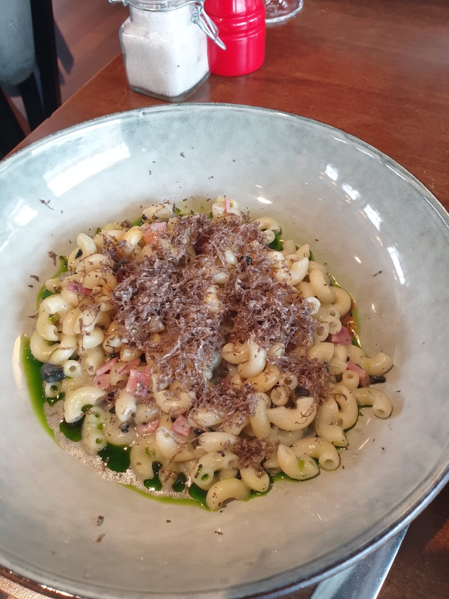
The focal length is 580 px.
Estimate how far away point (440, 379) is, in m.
0.234
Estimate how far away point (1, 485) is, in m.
0.229
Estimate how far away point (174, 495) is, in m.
0.243
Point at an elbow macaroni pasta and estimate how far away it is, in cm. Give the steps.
Location: (170, 403)
Endpoints: (39, 316), (386, 416)
Apparent span = sqrt((386 - 39)^2 + (416 - 316)^2) = 361 px
Physical span ≈ 16.0 cm
Distance from the camera = focal length * physical span / apparent span = 580 * 16.0 / 361 = 25.7 cm
